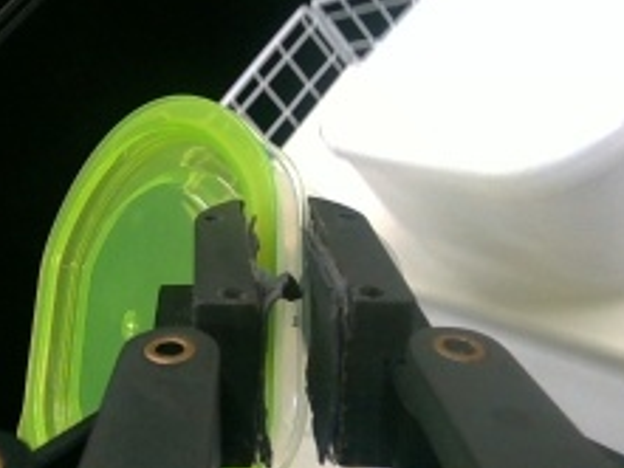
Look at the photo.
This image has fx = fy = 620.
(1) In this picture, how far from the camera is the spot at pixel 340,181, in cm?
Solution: I'd estimate 34.9 centimetres.
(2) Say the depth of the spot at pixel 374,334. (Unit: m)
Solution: Estimated at 0.079 metres.
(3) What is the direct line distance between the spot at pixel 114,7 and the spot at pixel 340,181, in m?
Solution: Best guess: 0.883 metres.
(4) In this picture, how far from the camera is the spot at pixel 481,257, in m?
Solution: I'd estimate 0.237 metres.
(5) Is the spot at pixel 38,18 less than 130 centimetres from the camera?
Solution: Yes.
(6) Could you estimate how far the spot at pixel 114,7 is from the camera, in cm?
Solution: Somewhere near 105.5 centimetres.
